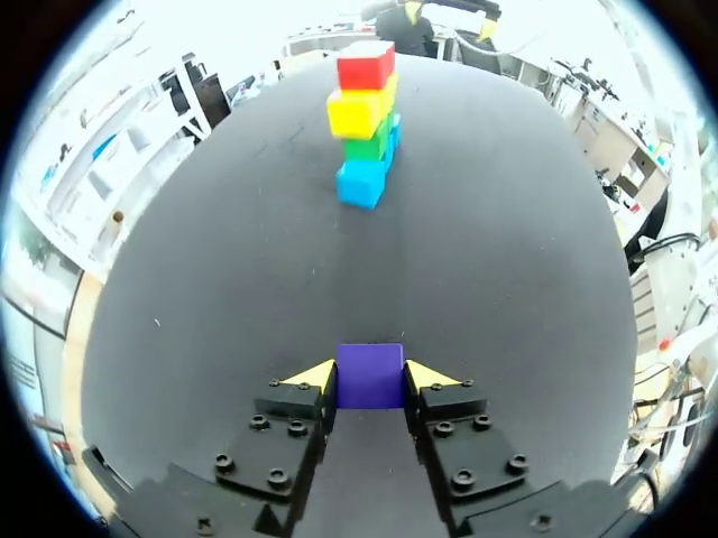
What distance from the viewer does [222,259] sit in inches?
7.08

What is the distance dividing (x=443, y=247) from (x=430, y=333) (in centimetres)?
6.9

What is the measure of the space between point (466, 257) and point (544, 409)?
13.8 cm

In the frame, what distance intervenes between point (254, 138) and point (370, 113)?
9.10 inches

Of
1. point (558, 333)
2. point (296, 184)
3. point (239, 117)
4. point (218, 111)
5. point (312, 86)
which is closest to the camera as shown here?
point (558, 333)

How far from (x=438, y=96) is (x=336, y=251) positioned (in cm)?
34.9

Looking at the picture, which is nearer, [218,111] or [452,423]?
[452,423]

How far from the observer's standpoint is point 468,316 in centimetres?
15.3

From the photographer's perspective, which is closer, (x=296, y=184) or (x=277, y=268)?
(x=277, y=268)

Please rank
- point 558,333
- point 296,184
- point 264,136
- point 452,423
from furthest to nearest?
point 264,136 > point 296,184 > point 558,333 > point 452,423

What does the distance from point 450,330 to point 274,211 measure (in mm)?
178

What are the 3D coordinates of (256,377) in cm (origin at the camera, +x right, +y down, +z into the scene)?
(-7.8, 7.1, 13.8)

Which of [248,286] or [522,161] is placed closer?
[248,286]

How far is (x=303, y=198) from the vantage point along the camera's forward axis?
204 mm

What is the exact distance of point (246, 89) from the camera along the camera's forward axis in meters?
1.344

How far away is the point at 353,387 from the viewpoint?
0.098 meters

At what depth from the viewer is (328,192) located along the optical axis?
20.6 centimetres

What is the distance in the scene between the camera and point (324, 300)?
0.162 metres

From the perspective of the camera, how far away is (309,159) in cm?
23.1

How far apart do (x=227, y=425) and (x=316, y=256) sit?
0.487 feet

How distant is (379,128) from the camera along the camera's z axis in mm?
154

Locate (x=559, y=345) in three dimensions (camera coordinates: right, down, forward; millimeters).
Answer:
(151, 57, 137)

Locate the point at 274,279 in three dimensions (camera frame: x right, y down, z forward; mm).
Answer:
(-73, 4, 170)
